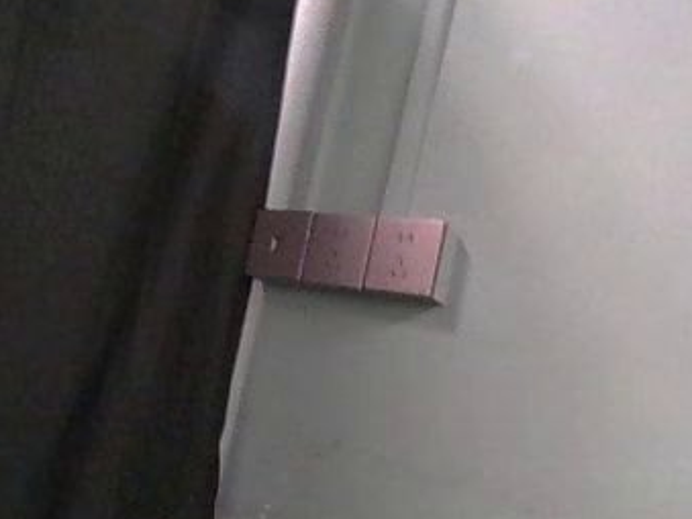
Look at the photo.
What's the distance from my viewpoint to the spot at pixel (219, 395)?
Approximately 971 mm
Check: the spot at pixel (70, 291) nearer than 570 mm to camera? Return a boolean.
False
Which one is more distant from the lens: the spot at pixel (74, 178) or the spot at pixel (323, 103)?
The spot at pixel (323, 103)
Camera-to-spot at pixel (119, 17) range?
Approximately 927 mm
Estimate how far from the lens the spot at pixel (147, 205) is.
Approximately 938 mm
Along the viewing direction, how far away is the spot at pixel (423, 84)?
Approximately 978 mm
